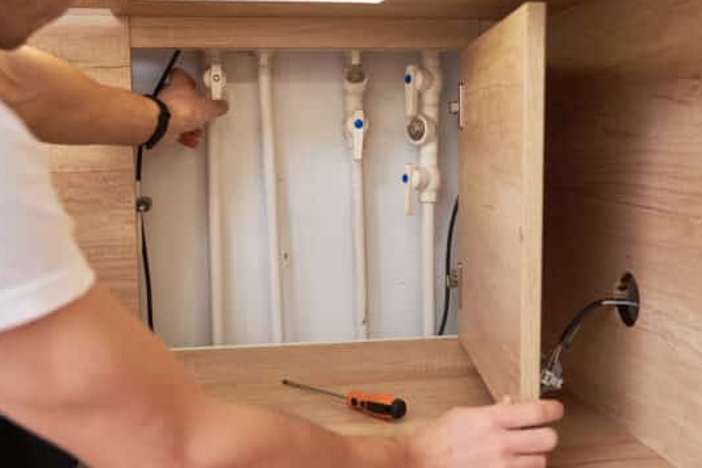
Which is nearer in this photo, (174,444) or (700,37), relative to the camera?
(174,444)

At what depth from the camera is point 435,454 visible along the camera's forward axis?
88 cm

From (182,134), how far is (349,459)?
2.63 feet

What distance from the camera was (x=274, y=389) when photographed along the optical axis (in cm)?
132

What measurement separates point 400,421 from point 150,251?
2.13ft

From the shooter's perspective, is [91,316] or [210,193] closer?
[91,316]

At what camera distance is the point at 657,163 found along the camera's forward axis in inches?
40.5

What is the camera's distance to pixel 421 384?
134cm

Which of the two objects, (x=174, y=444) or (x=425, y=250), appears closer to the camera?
(x=174, y=444)

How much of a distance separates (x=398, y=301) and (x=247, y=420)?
98 cm

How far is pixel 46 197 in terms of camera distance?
492mm

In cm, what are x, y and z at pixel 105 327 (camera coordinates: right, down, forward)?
(-17, 6, 53)

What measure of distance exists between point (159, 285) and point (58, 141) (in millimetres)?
417

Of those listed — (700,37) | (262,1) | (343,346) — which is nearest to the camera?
(700,37)

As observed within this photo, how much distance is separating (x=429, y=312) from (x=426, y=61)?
504 mm

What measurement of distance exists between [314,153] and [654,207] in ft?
2.35

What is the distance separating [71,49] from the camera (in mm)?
1273

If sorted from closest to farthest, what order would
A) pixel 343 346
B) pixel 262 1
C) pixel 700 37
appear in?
pixel 700 37
pixel 262 1
pixel 343 346

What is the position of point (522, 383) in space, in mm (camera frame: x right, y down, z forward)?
(209, 182, 938)

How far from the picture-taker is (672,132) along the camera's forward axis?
3.26 ft

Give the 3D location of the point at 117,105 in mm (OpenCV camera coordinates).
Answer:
(-371, -204, 1229)

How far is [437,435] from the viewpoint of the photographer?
0.90 meters

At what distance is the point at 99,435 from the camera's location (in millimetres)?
548
